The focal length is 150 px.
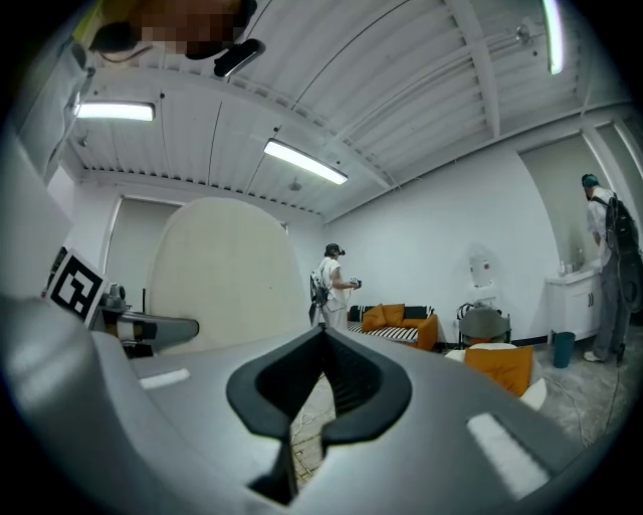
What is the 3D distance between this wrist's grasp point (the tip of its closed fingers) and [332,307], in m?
1.81

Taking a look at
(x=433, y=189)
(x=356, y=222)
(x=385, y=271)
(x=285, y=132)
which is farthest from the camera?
(x=356, y=222)

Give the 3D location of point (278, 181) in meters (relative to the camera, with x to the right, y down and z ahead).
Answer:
(-0.817, -1.319, 2.527)

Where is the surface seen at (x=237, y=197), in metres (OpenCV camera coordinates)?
(-1.732, -1.140, 2.698)

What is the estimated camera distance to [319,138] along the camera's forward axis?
1515 millimetres

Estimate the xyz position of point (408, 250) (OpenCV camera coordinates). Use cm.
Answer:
(140.8, -6.0, 234.2)

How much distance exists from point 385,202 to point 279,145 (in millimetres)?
2162

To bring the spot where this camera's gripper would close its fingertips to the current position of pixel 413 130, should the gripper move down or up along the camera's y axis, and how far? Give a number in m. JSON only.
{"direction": "up", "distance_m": 1.696}

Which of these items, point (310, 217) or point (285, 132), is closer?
point (285, 132)

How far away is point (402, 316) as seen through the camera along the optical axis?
6.834 ft

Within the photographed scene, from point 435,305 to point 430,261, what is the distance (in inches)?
26.53

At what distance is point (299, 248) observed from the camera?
11.436 ft

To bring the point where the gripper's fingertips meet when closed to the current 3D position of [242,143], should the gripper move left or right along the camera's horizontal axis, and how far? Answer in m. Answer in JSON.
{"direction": "left", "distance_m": 1.079}

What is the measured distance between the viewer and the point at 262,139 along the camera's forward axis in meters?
1.62

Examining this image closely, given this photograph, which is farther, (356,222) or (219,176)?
(356,222)

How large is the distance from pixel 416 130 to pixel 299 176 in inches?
75.71

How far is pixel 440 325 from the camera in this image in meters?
1.79

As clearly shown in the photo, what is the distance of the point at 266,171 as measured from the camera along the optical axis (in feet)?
7.31

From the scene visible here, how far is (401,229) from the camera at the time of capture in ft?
8.10

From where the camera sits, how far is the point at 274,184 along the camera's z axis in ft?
8.52

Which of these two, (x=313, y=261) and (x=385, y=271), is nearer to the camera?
(x=385, y=271)

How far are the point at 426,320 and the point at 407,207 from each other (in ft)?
6.01

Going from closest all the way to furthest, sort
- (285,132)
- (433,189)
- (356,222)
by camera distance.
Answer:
(285,132) → (433,189) → (356,222)

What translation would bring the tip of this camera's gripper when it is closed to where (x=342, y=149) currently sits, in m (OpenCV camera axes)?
(0.240, -1.411, 1.618)

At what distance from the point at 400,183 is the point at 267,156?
219.3cm

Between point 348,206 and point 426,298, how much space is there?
2.40 metres

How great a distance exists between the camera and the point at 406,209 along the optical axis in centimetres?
240.6
